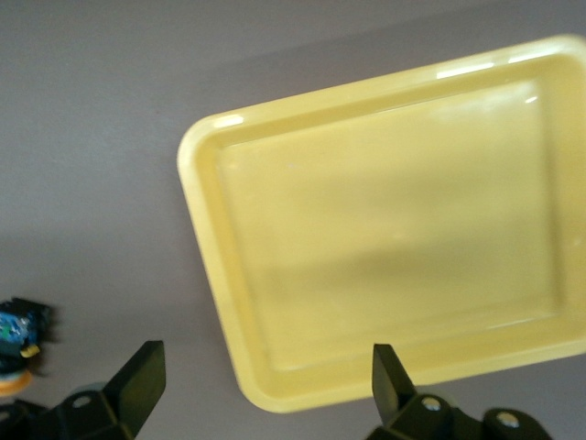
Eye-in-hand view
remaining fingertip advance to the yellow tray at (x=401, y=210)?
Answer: Approx. 15.7 centimetres.
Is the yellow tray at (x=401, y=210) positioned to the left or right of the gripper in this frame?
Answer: That's right.
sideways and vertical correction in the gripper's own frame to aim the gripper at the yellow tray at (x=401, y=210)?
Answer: You'd move 10.6 centimetres to the right and 5.2 centimetres up.
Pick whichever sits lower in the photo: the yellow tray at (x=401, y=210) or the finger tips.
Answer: The finger tips are lower in the photo.
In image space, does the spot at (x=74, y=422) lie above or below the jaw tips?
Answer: The spot at (x=74, y=422) appears below the jaw tips in the frame.
